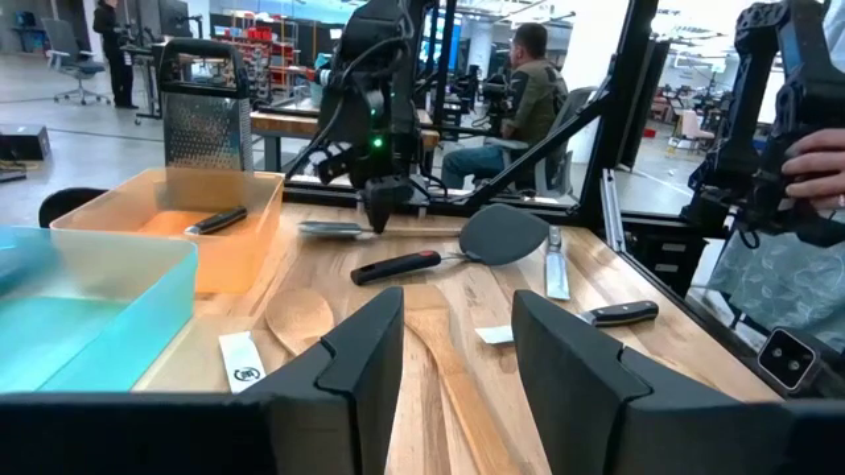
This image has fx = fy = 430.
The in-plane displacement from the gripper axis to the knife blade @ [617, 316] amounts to 19.3 cm to the right and 17.3 cm down.
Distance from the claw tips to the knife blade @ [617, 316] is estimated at 39.9 cm.
